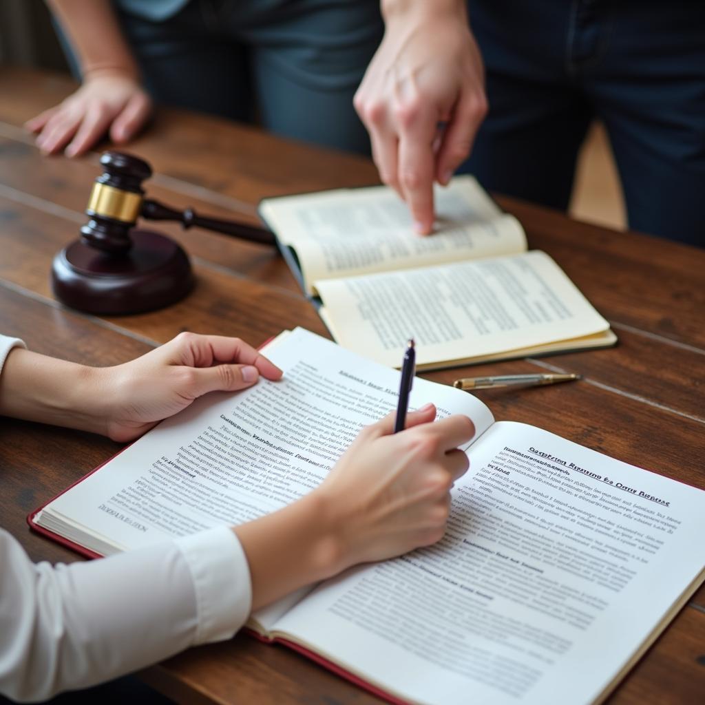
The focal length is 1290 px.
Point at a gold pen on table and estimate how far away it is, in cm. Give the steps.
Pixel: (511, 381)
Endpoints: (452, 383), (581, 376)
Apparent span = √((581 − 452)² + (383 − 376)²) = 129 px
Real span ≈ 10.5 cm
Distance = focal length × real span / apparent span = 1290 × 10.5 / 129 = 105.0 cm
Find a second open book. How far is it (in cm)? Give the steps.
Pixel: (432, 277)
Endpoints: (262, 215), (612, 331)
Apparent span = √((612 − 262)² + (331 − 215)²) = 369 px
Real span ≈ 33.9 cm
Distance = focal length × real span / apparent span = 1290 × 33.9 / 369 = 118.5 cm
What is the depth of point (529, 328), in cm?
111.6
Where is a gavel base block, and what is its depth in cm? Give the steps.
Pixel: (122, 275)
Endpoints: (51, 281), (191, 270)
Apparent span = √((191 − 51)² + (281 − 270)²) = 140 px
Real span ≈ 12.4 cm
Distance = focal length × real span / apparent span = 1290 × 12.4 / 140 = 114.3 cm
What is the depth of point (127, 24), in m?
1.594
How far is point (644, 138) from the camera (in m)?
1.438
